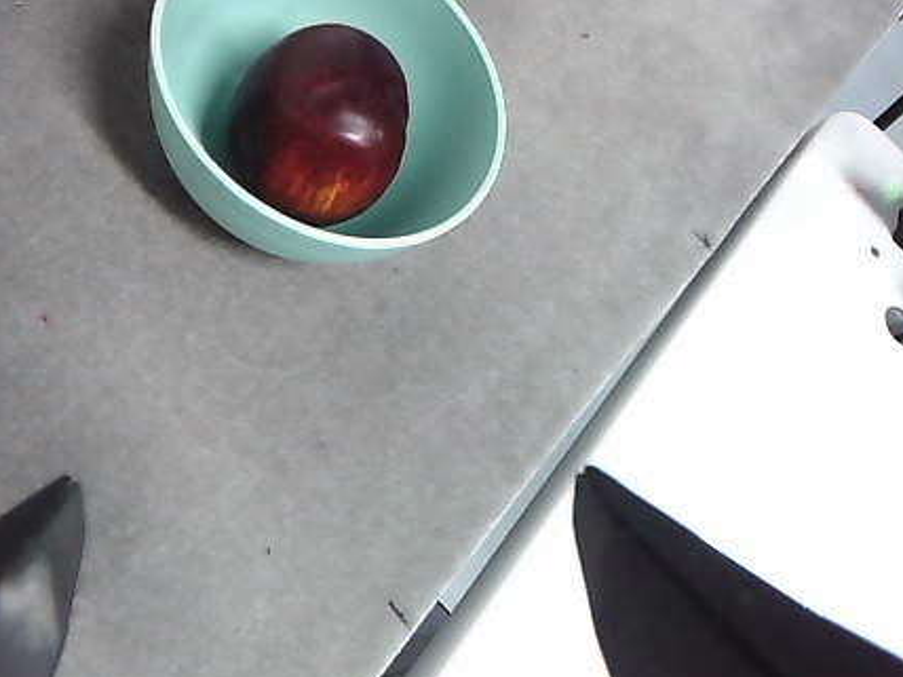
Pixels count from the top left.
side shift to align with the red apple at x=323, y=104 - left by 0.004 metres
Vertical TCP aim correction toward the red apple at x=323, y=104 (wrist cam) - up
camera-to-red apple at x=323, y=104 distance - 0.294 metres
